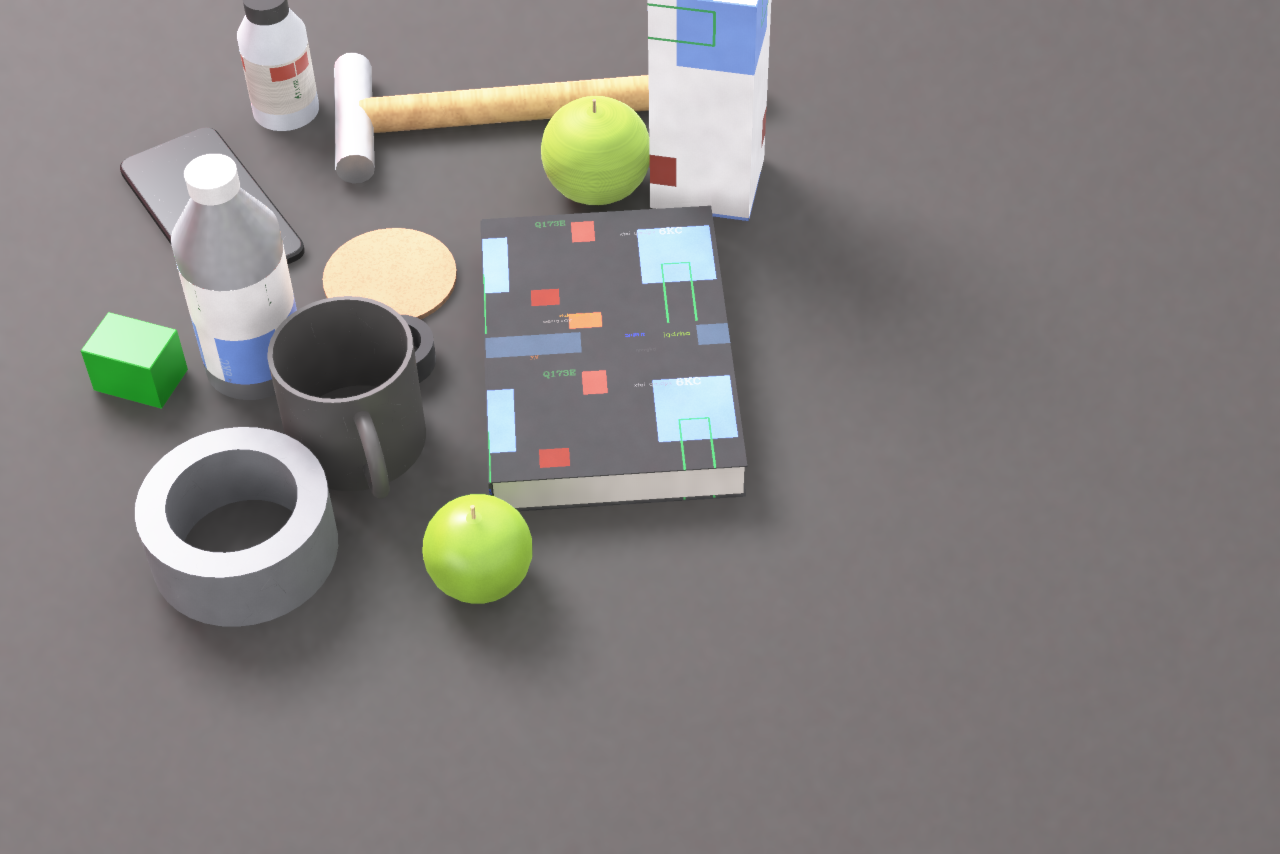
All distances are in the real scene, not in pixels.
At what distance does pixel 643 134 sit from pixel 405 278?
187 millimetres

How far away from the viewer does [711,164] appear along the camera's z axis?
1322 millimetres

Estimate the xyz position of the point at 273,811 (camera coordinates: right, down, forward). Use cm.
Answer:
(-19.7, 20.6, 106.5)

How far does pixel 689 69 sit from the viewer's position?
4.148ft

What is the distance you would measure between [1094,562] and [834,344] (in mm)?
226

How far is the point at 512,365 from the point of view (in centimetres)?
123.2

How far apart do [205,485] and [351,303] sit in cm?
13.9

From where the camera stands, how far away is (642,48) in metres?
1.476

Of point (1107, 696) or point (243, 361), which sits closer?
point (1107, 696)

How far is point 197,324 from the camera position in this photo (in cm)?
121.8

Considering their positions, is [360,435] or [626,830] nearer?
[626,830]

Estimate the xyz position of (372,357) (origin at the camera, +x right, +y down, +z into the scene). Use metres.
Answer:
(-0.166, -0.043, 1.235)

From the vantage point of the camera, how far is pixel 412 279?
1.317m

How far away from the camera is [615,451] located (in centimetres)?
118.6

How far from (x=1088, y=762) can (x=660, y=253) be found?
432mm

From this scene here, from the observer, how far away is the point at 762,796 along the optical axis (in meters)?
1.067

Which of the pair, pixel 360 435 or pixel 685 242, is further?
pixel 685 242
